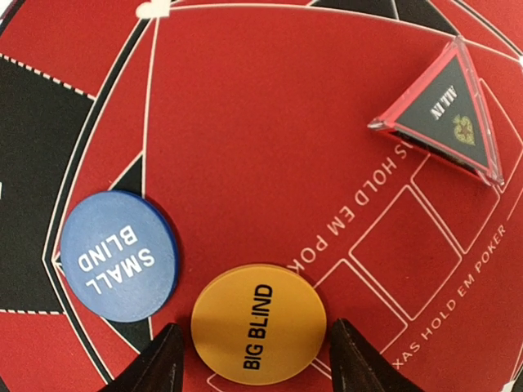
Compute the left/right, up/down and forward/back components of the move to the blue disc, in the hand frame. I need it in millimetres.

It's 49 mm left, 31 mm up and 11 mm forward.

How far away along the pointing direction is the all-in triangle at (440,114) from the gripper fingertips? I need it in millimetres.

35 mm or so.

What lateral offset do the fingertips have to make up to be aligned with the all-in triangle at (440,114)? I need it in millimetres.

73 mm right.

gripper cam: up or down to line up with the all-in triangle at (440,114)?

Move up in the image.

